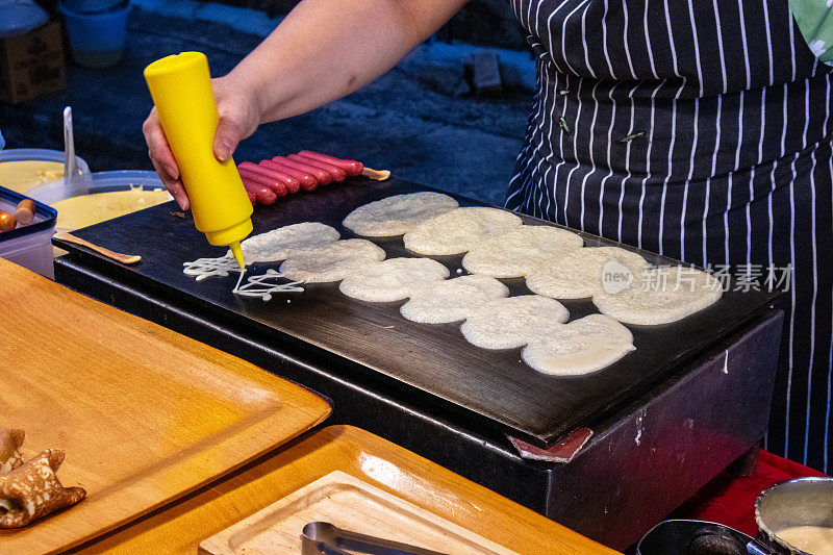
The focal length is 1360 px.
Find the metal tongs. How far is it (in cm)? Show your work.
Location: (351, 541)
Opposite edges: (301, 536), (444, 554)
Size in pixels = sqrt((444 - 301)**2 + (554 - 536)**2) = 144 px
Physical size ~ 10.5 cm
Distance from the camera = focal length * physical size / size in pixels = 1360 * 10.5 / 144 = 99.2 cm
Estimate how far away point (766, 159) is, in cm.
156.6
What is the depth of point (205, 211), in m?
1.30
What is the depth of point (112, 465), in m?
1.10
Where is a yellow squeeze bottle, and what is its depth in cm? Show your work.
Location: (197, 148)
Opposite edges: (170, 56), (241, 267)
Size in pixels = sqrt((241 - 170)**2 + (267 - 56)**2) = 223 px
Physical size ~ 20.7 cm
Distance from the camera = focal length * physical size / size in pixels = 1360 * 20.7 / 223 = 126.2 cm
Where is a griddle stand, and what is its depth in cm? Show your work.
Location: (571, 493)
Opposite edges: (55, 274), (753, 451)
Size in pixels = sqrt((753 - 55)**2 + (451 - 274)**2) = 720 px
Physical size ~ 65.2 cm
Distance from the camera = focal length * physical size / size in pixels = 1360 * 65.2 / 720 = 123.2 cm
